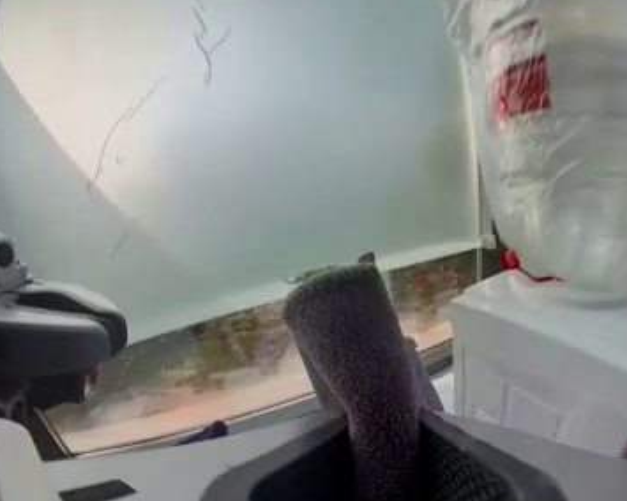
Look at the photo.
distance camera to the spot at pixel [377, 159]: 73 cm.
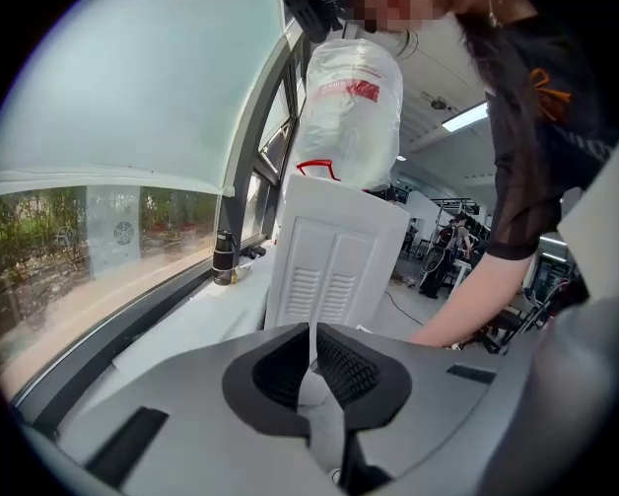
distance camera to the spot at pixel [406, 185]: 423 cm.
